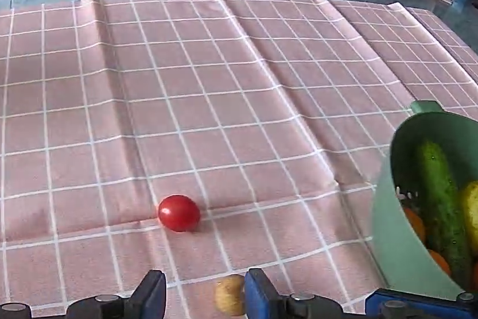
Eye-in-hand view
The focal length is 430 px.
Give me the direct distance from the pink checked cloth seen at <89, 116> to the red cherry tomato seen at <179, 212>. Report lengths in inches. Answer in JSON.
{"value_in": 5.3}
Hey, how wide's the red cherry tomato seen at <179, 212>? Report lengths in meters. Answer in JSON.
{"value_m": 0.030}
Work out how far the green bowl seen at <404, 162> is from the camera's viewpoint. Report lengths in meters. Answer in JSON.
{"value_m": 0.330}
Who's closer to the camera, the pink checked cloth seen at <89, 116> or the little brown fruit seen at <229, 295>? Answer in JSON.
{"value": "little brown fruit"}
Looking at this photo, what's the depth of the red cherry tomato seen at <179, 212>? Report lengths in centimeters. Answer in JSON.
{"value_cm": 29.3}
